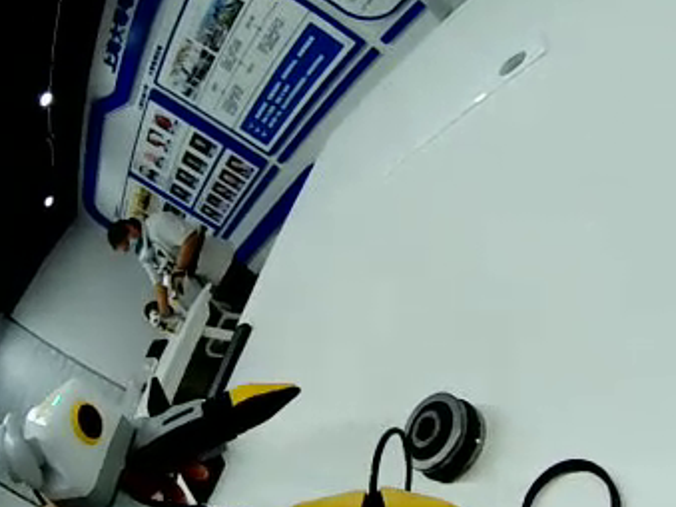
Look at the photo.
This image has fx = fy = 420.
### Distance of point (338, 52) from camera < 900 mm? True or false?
False

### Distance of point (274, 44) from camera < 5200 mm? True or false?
True

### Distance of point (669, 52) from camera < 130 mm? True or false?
False

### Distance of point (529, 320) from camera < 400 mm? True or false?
True

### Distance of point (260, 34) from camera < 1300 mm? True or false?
False

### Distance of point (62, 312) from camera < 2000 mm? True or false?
False

